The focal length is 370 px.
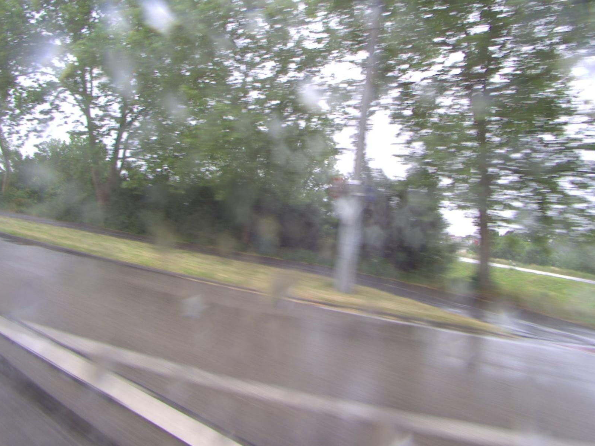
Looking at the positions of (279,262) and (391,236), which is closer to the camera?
(279,262)

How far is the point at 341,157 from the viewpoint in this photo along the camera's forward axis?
525 inches

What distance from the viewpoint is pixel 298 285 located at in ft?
34.5

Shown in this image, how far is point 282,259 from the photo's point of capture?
17.8 metres

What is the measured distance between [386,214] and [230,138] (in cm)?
978

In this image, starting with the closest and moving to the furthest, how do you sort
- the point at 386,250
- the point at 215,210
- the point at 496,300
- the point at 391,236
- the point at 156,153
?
the point at 496,300
the point at 391,236
the point at 215,210
the point at 386,250
the point at 156,153

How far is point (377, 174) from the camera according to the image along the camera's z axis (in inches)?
727

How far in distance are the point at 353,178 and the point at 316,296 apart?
11.3ft

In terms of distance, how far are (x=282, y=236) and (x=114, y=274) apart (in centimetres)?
1295

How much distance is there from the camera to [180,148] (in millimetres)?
19421

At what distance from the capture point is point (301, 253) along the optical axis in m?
17.8

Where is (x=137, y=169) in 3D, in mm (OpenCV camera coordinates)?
(-8762, -2834, 20358)

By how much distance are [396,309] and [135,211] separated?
60.4ft

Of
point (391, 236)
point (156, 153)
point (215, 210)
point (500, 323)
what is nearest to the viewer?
point (500, 323)

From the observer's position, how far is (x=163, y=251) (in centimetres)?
1490

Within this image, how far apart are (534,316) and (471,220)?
6.73 meters

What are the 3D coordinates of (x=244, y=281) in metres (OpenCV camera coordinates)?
(-1.45, 1.54, 10.04)

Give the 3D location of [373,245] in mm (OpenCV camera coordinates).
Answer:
(3954, 1144, 19060)

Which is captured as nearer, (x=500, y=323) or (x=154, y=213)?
(x=500, y=323)

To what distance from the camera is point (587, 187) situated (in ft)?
43.2

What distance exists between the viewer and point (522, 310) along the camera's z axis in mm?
12028

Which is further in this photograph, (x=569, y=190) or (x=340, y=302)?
(x=569, y=190)

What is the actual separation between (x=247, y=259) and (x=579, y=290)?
37740 mm
